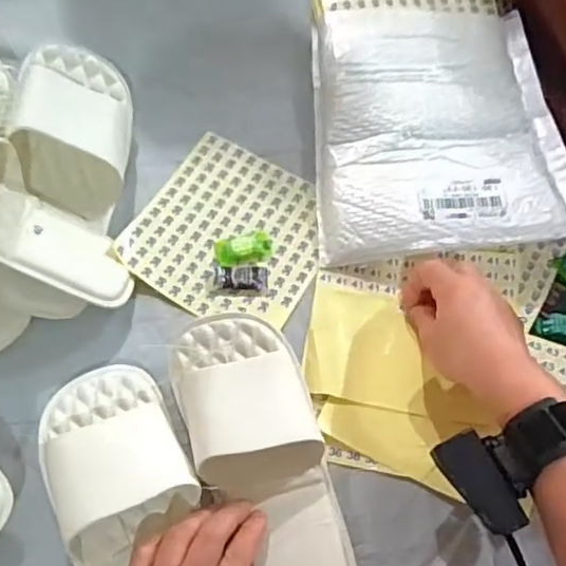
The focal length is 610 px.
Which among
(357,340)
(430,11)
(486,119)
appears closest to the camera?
(357,340)

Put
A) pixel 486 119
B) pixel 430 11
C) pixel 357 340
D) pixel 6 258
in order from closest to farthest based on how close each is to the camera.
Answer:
pixel 6 258 → pixel 357 340 → pixel 486 119 → pixel 430 11

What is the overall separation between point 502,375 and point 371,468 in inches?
4.63

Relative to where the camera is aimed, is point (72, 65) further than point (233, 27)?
No

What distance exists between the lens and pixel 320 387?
1.571ft

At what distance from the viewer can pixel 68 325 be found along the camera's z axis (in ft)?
1.601

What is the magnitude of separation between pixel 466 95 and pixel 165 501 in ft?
1.482

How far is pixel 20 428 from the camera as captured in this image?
438 mm

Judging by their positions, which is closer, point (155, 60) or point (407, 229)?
point (407, 229)

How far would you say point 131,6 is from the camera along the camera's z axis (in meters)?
0.659

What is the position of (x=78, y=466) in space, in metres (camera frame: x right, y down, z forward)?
(-0.145, 0.129, 0.406)

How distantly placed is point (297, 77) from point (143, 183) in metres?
0.182

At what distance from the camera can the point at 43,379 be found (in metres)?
0.463

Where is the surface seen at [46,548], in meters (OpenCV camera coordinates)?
(-0.166, 0.187, 0.396)

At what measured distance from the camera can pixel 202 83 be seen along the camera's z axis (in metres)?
0.608

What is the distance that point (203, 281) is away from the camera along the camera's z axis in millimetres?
519

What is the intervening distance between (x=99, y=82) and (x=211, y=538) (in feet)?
1.307

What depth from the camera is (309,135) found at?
0.597m

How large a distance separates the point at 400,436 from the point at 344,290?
13.1 centimetres

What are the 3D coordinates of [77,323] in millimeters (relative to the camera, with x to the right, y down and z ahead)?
(-170, 34, 490)

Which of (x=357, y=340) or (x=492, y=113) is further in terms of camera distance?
(x=492, y=113)

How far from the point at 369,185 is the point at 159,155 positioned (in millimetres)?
192

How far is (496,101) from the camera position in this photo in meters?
0.605
